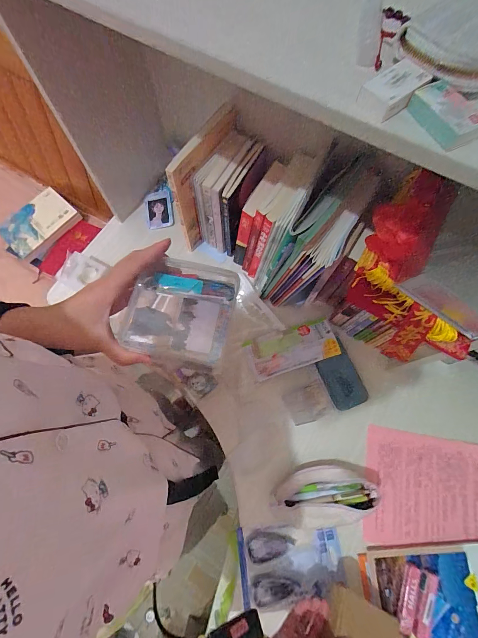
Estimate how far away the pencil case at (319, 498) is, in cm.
56.5
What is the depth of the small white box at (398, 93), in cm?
25.4
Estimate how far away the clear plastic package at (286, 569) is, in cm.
55.9
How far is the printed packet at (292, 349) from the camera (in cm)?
66.6
